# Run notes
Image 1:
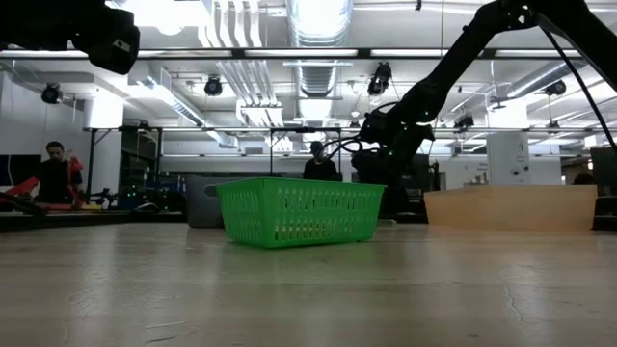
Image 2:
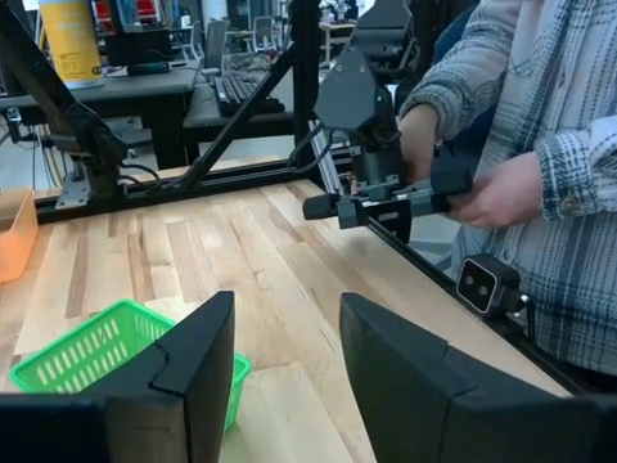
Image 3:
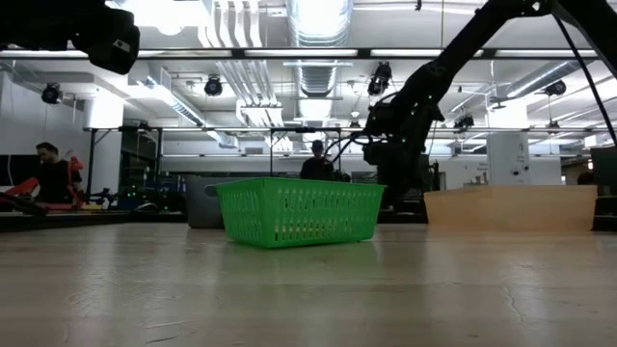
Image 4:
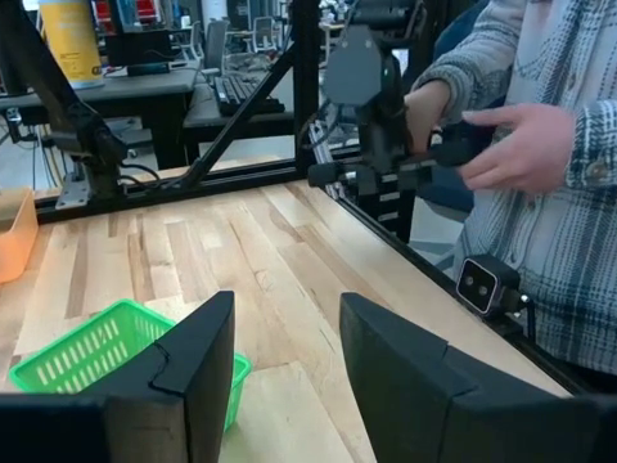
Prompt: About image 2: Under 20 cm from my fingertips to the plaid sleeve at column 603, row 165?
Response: Nope

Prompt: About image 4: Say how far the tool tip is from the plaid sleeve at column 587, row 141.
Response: 35.4 cm

